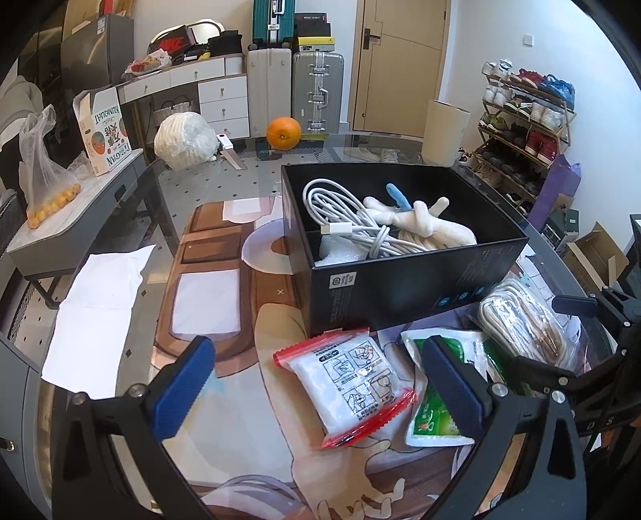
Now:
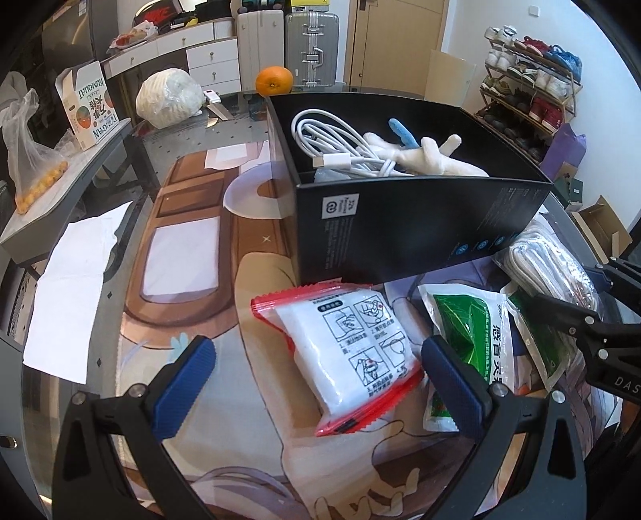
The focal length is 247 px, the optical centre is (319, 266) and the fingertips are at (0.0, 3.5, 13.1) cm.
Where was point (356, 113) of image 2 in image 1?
[357, 178]
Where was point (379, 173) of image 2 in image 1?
[376, 239]
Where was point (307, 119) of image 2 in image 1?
[316, 189]
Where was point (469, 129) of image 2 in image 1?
[457, 189]
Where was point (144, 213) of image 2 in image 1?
[163, 254]
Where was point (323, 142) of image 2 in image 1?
[329, 211]
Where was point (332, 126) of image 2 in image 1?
[337, 193]
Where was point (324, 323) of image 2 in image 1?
[324, 369]
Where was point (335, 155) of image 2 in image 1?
[339, 225]
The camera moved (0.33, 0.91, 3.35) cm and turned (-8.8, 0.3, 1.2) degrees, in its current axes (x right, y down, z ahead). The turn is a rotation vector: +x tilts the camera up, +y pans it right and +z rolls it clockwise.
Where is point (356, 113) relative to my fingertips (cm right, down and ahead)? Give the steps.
Match in image 1: (357, 178)
Lens distortion: too large to triangulate
Depth by eye ≈ 16.2 cm
Right of the camera ≈ 2.8 cm
Down from the camera ≈ -11.8 cm
Offset = (right, down, depth) − fingertips = (2.8, -11.8, 16.2) − (0.0, 3.5, 13.1) = (2.8, -15.3, 3.1) cm
Would the fingertips close on that exact spot? no
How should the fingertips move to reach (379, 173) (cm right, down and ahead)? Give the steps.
Match in image 1: (376, 239)
Lens distortion: too large to triangulate
Depth by eye ≈ 14.1 cm
Right of the camera ≈ 3.7 cm
Down from the camera ≈ -5.7 cm
Offset = (right, down, depth) − fingertips = (3.7, -5.7, 14.1) − (0.0, 3.5, 13.1) = (3.7, -9.2, 1.0) cm
Would the fingertips close on that exact spot? no
